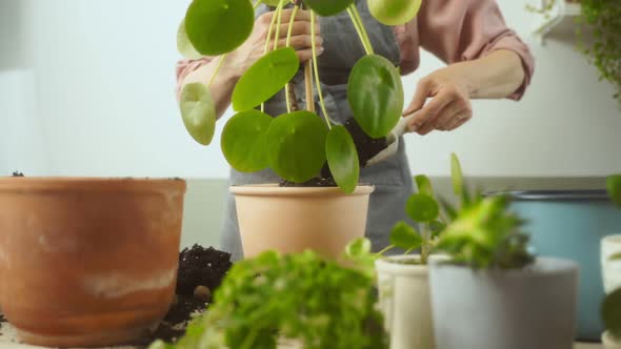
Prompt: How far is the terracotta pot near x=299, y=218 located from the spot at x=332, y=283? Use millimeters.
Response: 270 millimeters

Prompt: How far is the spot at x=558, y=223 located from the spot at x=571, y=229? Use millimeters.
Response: 14 millimeters

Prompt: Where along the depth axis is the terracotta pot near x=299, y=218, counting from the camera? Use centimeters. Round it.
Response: 95 centimeters

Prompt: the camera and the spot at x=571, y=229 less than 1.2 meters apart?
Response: yes

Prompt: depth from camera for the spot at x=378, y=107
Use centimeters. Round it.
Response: 89 centimeters

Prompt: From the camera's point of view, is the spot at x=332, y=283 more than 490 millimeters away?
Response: yes

